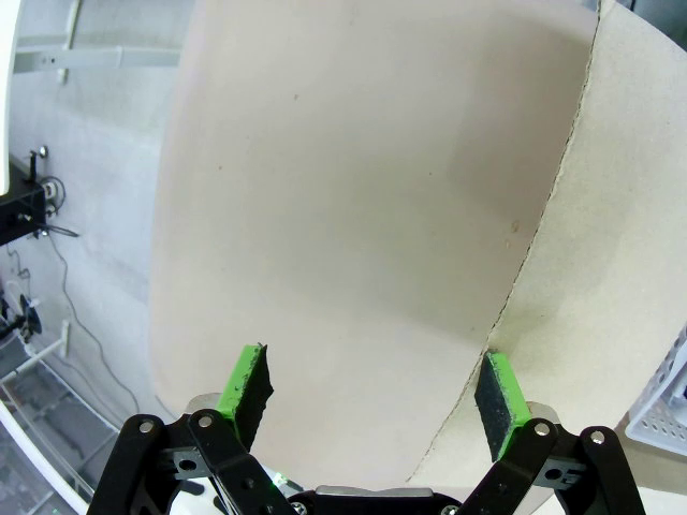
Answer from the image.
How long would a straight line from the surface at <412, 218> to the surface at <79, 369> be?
Estimated: 306.9 centimeters.

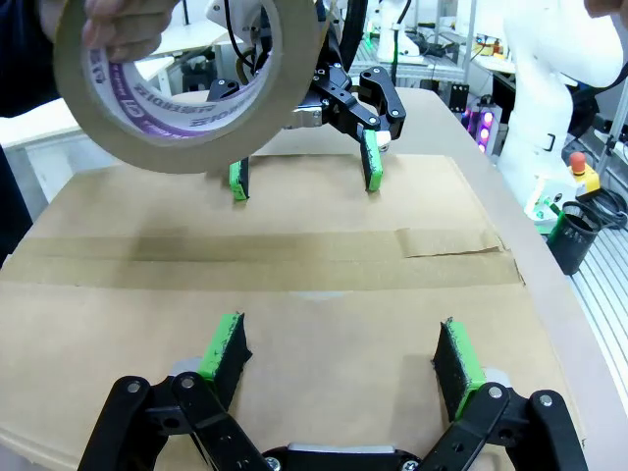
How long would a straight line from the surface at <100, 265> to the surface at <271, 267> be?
Estimated: 10.8 centimeters.

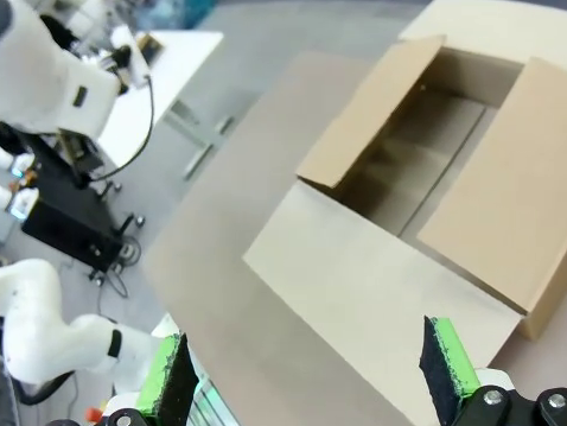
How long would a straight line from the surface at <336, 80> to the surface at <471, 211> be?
Estimated: 50.8 centimeters.

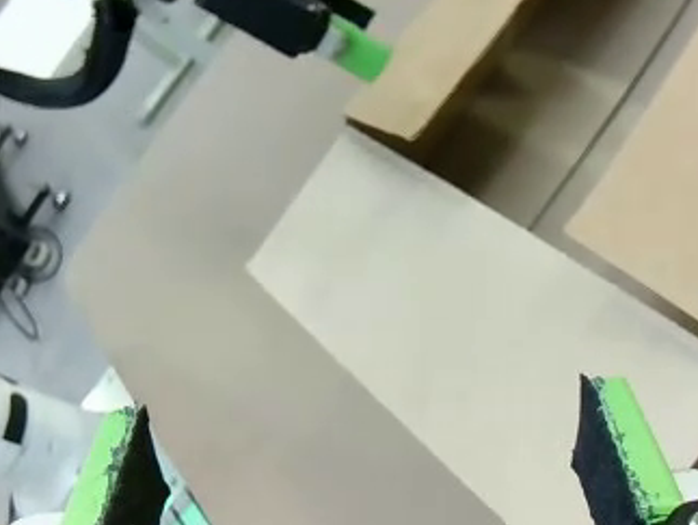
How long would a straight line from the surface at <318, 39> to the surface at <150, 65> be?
Estimated: 271.7 centimeters.

